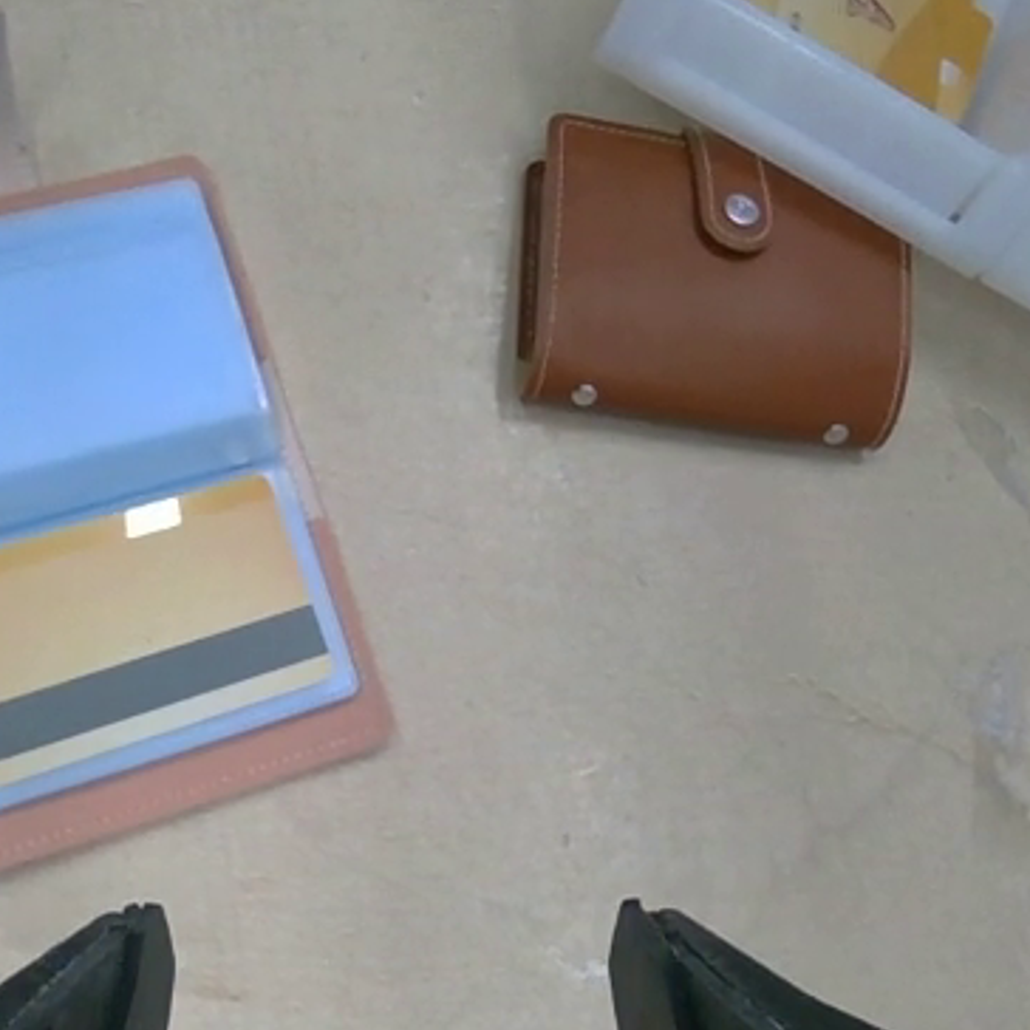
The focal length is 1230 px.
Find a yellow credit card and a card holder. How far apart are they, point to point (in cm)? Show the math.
Yellow credit card: pixel (125, 623), depth ≈ 29.1 cm
Card holder: pixel (100, 524), depth ≈ 29.3 cm
Difference across the image ≈ 2.5 cm
Depth difference = 29.3 - 29.1 = 0.2 cm
Distance = √(difference across the image² + depth difference²) = √(2.5² + 0.2²) = 2.5 cm
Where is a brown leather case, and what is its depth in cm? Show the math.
Location: (717, 295)
Edge pixels: (697, 426), (733, 145)
Size in pixels = √((733 - 697)² + (426 - 145)²) = 283 px
Real size ≈ 7.7 cm
Depth = focal length · real size / size in pixels = 1230 · 7.7 / 283 = 33.5 cm
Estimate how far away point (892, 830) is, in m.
0.331
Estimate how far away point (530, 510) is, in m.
0.326
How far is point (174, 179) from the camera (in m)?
0.305
